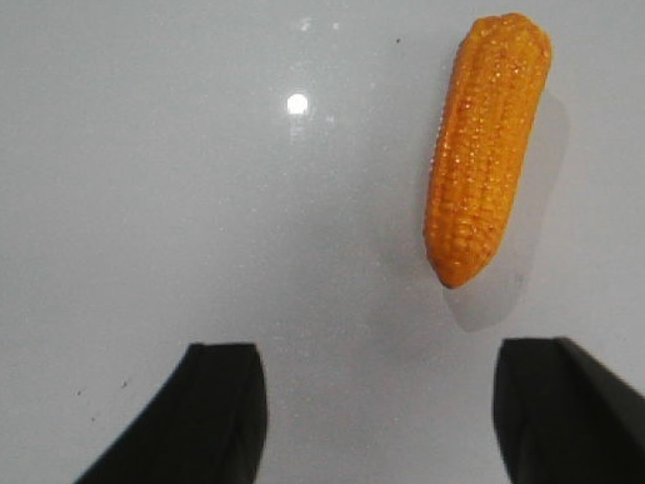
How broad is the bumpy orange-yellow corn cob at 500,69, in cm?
about 4.0 centimetres
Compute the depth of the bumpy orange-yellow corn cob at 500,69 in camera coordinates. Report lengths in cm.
about 28.9 centimetres
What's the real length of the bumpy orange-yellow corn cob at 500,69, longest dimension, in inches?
about 5.3 inches
